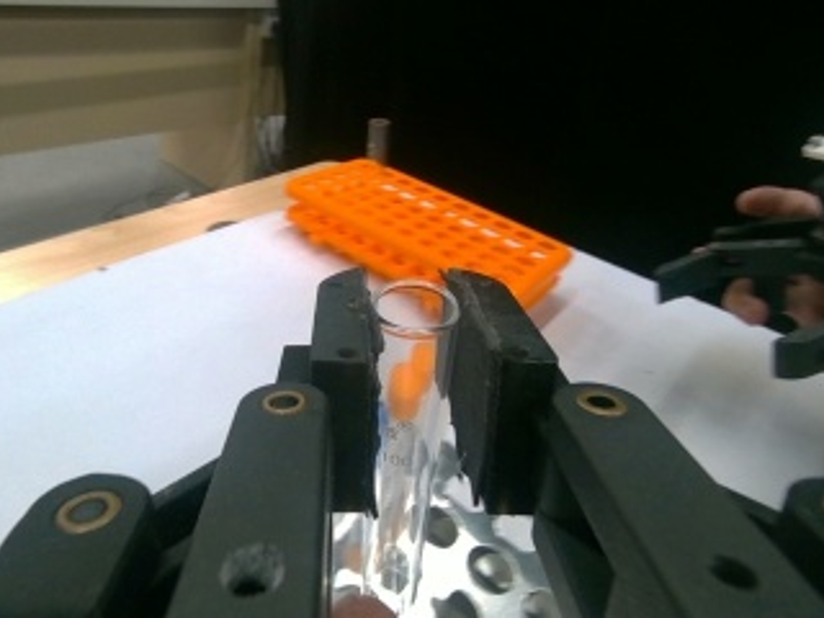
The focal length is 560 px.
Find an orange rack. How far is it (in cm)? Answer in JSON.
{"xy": [372, 212], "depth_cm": 49.1}
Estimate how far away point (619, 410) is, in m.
0.07
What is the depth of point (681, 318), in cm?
50.1
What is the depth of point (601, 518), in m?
0.06
